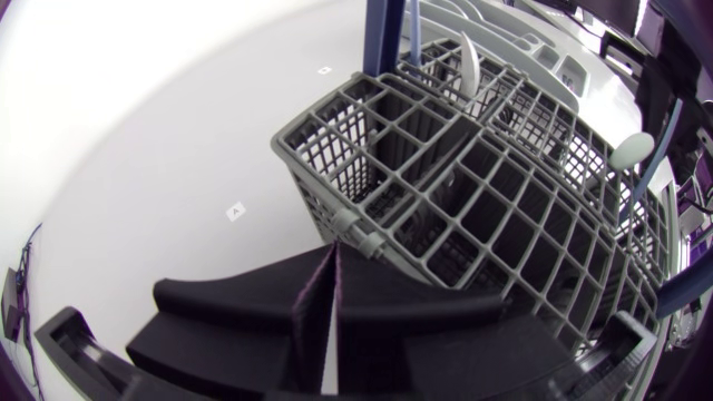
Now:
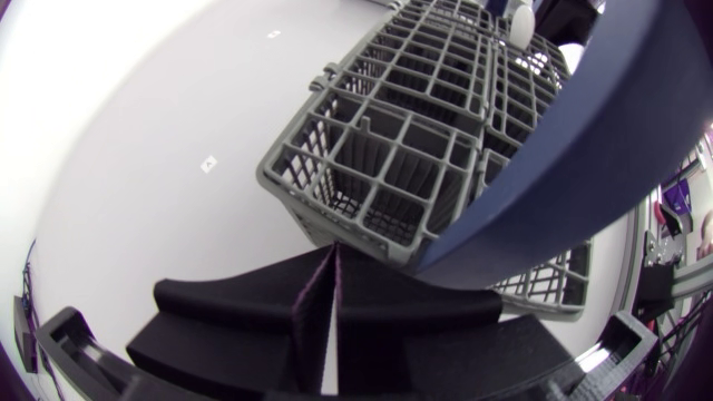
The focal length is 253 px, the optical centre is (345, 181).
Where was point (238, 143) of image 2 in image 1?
[281, 189]
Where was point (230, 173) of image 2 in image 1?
[266, 223]
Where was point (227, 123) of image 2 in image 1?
[270, 162]
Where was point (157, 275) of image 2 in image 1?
hidden
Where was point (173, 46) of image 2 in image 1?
[220, 60]
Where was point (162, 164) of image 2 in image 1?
[189, 192]
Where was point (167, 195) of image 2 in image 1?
[190, 230]
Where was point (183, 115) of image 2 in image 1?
[221, 141]
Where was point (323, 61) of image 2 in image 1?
hidden
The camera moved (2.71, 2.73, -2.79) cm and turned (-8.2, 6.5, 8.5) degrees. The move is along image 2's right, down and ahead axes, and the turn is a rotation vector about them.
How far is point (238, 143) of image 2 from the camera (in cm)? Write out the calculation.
In image 1: (281, 189)
Lens distortion: too large to triangulate
Depth by eye ≈ 25.3 cm
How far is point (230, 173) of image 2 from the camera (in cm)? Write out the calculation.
In image 1: (266, 223)
Lens distortion: too large to triangulate
Depth by eye ≈ 23.9 cm
